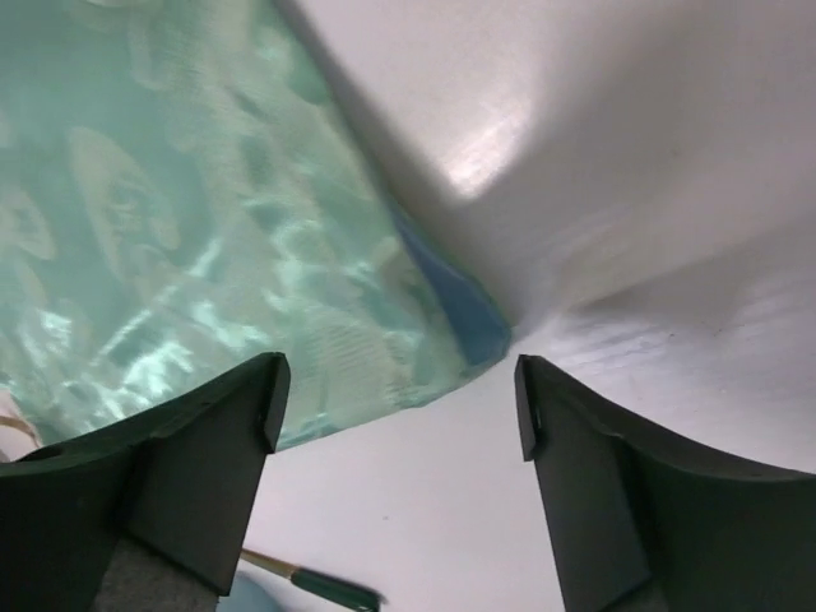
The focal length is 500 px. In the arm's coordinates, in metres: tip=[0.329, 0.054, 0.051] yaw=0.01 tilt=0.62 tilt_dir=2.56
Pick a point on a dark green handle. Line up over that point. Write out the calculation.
Dark green handle: pixel (313, 583)
Where the gripper would land: (444, 323)
Offset right in the picture ≈ -0.099 m
Offset up in the picture ≈ -0.252 m
Picture right, in the arm's axes = (cos(yaw), sin(yaw)) = (cos(0.01), sin(0.01)) = (1.000, 0.010)
Picture up, in the arm's axes = (-sin(yaw), cos(yaw)) = (-0.010, 1.000)
Move = offset right * picture right + offset up * picture up = -0.099 * (1.000, 0.010) + (-0.252) * (-0.010, 1.000) = (-0.096, -0.253) m
Target = tip + move = (0.329, 0.054) + (-0.096, -0.253) = (0.233, -0.199) m
Distance to move = sqrt((-0.096)^2 + (-0.253)^2) = 0.271 m
Lined up before the move (within 0.02 m)? 0.271 >= 0.02, so no
